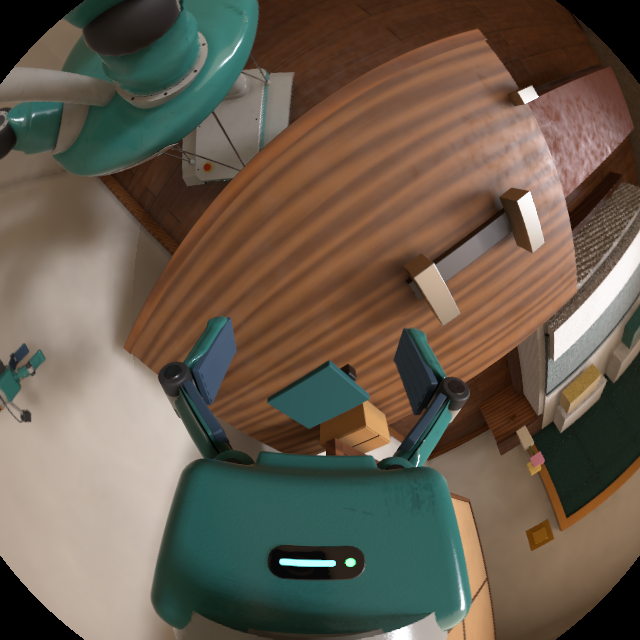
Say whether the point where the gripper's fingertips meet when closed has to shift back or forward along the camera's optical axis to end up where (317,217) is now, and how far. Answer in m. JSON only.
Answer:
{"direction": "forward", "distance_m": 0.220}

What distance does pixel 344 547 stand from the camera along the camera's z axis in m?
0.032

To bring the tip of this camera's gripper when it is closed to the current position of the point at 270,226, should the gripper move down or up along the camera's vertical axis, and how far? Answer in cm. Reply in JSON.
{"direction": "up", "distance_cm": 16.3}

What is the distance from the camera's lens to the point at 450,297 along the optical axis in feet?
1.143

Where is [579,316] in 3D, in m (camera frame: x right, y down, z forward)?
(1.388, -0.019, 0.735)

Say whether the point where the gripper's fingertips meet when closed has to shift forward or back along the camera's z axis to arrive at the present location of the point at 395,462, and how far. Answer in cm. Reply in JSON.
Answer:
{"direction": "back", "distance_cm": 7.4}

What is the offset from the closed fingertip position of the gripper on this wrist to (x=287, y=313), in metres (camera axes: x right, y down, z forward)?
(-0.060, -0.023, 0.314)

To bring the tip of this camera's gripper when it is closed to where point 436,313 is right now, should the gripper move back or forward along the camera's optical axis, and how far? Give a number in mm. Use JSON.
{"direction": "forward", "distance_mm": 229}

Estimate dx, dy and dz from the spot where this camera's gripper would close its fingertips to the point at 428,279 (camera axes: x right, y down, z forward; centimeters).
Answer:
(16.6, -7.2, 19.7)

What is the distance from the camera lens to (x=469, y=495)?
5.850 feet

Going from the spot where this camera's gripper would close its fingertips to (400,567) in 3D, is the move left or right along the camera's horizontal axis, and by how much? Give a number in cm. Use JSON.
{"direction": "right", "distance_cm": 1.8}

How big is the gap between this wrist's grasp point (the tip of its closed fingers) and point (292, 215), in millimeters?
284

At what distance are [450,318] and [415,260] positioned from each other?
117 mm

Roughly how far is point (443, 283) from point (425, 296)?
3.6 cm

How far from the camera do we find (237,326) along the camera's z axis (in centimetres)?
46.6

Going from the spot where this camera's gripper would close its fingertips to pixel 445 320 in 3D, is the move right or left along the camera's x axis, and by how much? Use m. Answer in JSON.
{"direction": "right", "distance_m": 0.217}

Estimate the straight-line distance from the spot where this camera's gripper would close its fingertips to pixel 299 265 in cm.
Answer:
28.5

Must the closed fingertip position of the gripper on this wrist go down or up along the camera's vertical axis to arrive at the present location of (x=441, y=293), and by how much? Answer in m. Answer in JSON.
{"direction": "up", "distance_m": 0.053}

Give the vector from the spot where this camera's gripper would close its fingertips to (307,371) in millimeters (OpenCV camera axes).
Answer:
(-26, 105, 394)
